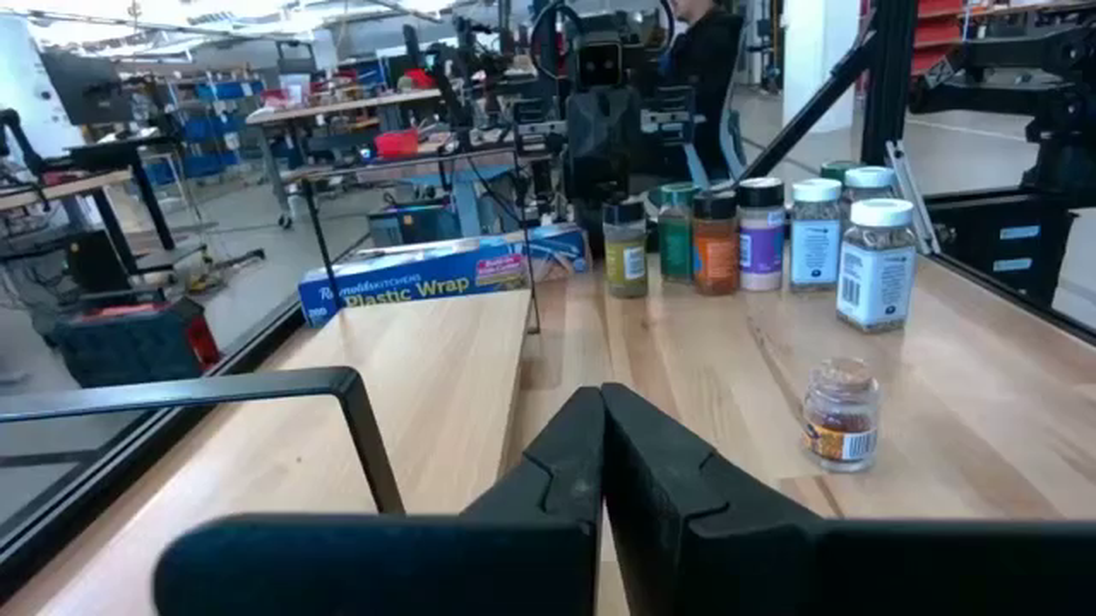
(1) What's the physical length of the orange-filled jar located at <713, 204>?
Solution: From one end to the other, the orange-filled jar located at <713, 204> is roughly 109mm.
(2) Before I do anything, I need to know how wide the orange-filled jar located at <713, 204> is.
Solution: The estimated width of the orange-filled jar located at <713, 204> is 45mm.
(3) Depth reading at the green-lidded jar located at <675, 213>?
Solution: The green-lidded jar located at <675, 213> is at a depth of 602mm.
